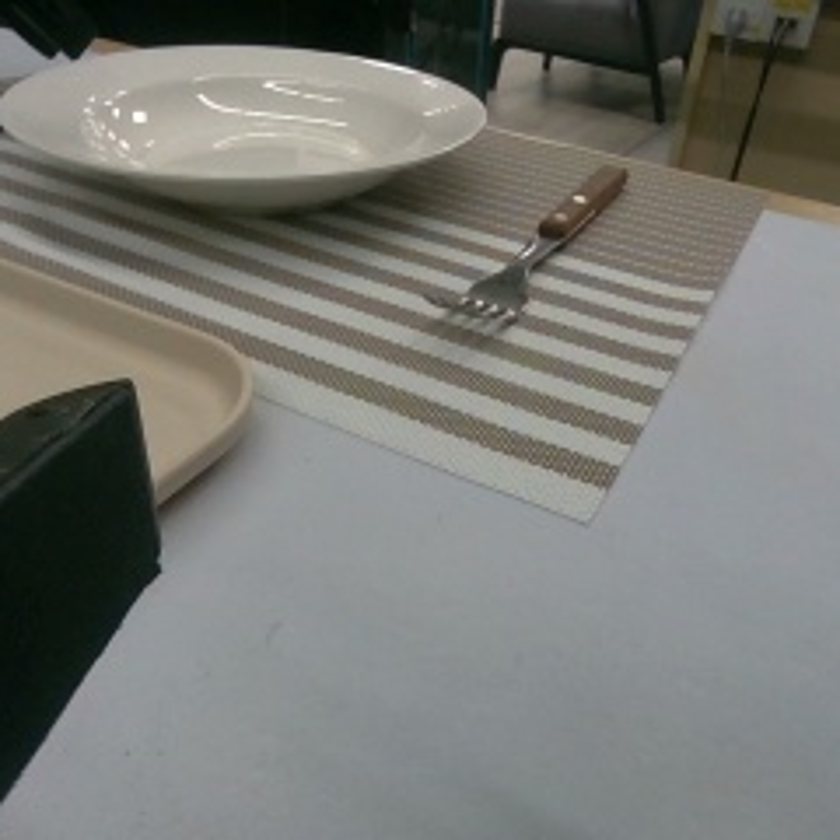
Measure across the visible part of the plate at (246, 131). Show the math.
True size ~ 19.2 cm
Edge pixels: (5, 129), (481, 129)
Size in pixels = 481 - 5 = 476 px
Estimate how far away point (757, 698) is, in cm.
15.5
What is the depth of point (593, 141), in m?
3.010
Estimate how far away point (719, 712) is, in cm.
15.2
